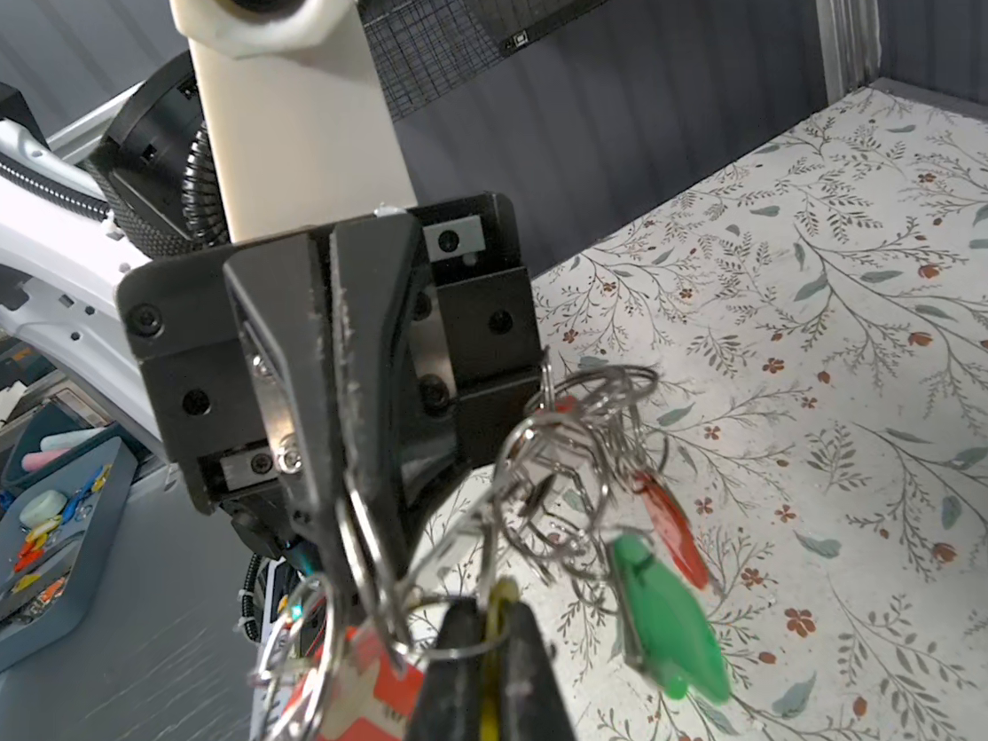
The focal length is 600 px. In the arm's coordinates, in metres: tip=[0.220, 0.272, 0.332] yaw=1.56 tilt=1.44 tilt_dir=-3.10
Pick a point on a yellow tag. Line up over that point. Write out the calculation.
Yellow tag: at (490, 697)
Where the gripper would land: (485, 635)
Offset right in the picture: about 0.006 m
Offset up in the picture: about -0.014 m
Picture right, in the arm's axes = (cos(yaw), sin(yaw)) = (cos(1.56), sin(1.56)) = (0.011, 1.000)
Picture up, in the arm's axes = (-sin(yaw), cos(yaw)) = (-1.000, 0.011)
Move = offset right * picture right + offset up * picture up = 0.006 * (0.011, 1.000) + (-0.014) * (-1.000, 0.011) = (0.014, 0.006) m
Goal = tip + move = (0.220, 0.272) + (0.014, 0.006) = (0.234, 0.278) m
Length of the move = sqrt(0.014^2 + 0.006^2) = 0.015 m
Lined up already (within 0.02 m)? 0.015 < 0.02, so yes
